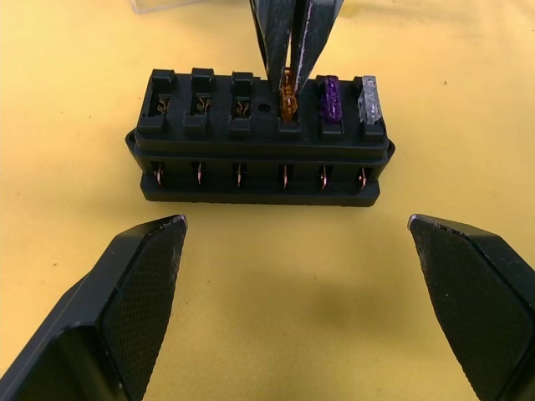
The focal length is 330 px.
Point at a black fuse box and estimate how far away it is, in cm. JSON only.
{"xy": [211, 139], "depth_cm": 11.2}
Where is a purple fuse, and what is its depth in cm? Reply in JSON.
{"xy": [331, 102], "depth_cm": 11.4}
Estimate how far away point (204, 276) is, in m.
0.115
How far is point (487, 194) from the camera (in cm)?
13.1
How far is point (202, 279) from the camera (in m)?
0.115
